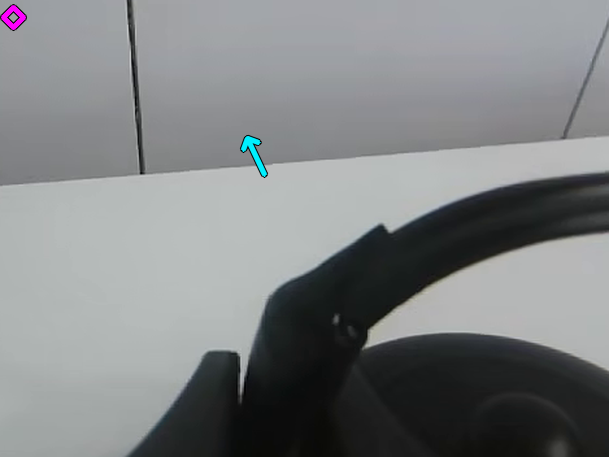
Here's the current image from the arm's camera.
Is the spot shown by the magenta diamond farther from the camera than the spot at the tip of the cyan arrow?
No.
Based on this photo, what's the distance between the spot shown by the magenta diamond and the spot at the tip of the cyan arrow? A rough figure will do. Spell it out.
Nineteen centimetres.
